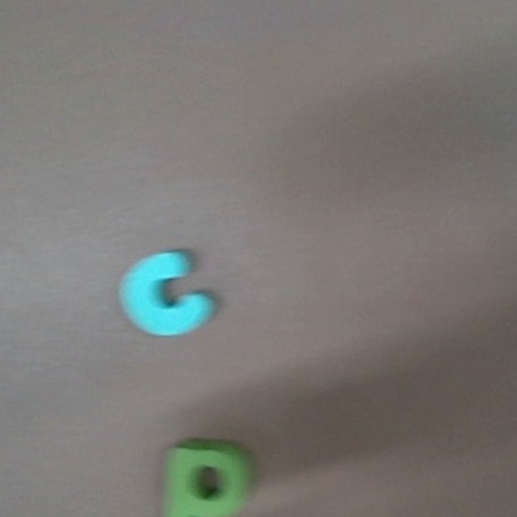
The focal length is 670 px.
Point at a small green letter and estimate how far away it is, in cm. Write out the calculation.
Position in the image: (199, 497)
Edge pixels: (167, 488), (248, 492)
Apparent size = sqrt((248 - 167)^2 + (492 - 488)^2) = 81 px
True size: about 2.8 cm
Depth = focal length * true size / apparent size = 670 * 2.8 / 81 = 23.2 cm
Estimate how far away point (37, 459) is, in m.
0.232
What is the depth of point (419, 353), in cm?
22.9
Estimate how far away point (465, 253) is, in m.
0.223
